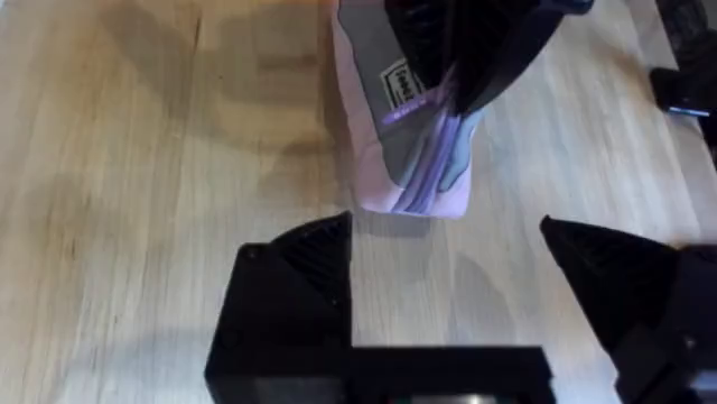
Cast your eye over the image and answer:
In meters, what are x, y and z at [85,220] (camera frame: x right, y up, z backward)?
(-0.166, -0.009, -0.252)

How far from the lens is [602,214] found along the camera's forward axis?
33.0cm

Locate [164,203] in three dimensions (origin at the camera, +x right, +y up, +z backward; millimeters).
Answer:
(-124, 2, -264)

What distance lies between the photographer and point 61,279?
238 mm

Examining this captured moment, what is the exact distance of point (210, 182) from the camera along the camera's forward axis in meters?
0.275

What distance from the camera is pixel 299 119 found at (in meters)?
0.304

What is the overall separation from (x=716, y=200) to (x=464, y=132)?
0.311 meters

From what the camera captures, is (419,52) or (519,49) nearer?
(519,49)

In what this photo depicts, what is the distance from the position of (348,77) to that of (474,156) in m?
0.124

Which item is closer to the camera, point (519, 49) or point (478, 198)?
point (519, 49)

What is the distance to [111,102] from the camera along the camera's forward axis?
0.280 m

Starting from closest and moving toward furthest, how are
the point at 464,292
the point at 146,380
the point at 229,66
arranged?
1. the point at 146,380
2. the point at 464,292
3. the point at 229,66

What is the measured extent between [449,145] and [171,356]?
195 millimetres

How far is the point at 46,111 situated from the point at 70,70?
35mm

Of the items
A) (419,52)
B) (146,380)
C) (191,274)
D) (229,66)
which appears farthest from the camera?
(229,66)

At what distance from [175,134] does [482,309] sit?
244mm

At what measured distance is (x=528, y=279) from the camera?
11.71 inches

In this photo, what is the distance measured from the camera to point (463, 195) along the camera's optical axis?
23.1cm

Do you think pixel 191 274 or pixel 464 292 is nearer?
pixel 191 274

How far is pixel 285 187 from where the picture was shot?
284mm

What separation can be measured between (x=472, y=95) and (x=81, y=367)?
24.9 centimetres

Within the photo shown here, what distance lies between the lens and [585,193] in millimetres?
334

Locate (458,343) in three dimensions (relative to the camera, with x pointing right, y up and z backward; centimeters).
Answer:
(6.9, -9.2, -27.1)
